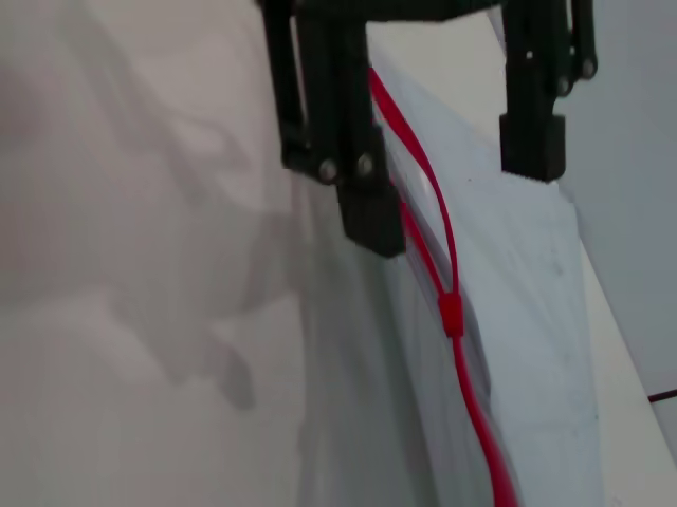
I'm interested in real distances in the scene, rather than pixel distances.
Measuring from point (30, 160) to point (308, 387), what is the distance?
4.81 inches

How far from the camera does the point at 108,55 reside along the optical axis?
242 millimetres

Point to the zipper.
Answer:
[476,413]

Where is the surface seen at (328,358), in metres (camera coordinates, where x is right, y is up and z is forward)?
(-0.007, -0.040, 0.248)

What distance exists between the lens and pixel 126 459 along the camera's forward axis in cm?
19.1

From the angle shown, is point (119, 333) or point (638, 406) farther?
point (638, 406)

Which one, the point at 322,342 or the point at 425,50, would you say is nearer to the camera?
the point at 322,342

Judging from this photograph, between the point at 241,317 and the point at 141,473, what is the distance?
6.3 centimetres

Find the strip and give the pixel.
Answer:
[440,192]

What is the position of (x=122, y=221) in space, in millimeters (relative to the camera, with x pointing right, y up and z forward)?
(-76, 11, 219)

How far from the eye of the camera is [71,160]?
0.217 metres

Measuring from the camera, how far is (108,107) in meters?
0.233

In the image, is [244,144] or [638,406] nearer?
[244,144]

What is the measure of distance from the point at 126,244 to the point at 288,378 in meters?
0.074

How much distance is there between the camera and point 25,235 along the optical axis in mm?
198

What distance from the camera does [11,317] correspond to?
18.7 cm

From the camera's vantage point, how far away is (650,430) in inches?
14.66

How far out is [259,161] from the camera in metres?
0.267

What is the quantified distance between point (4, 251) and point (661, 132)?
371 mm

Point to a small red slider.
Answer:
[452, 313]
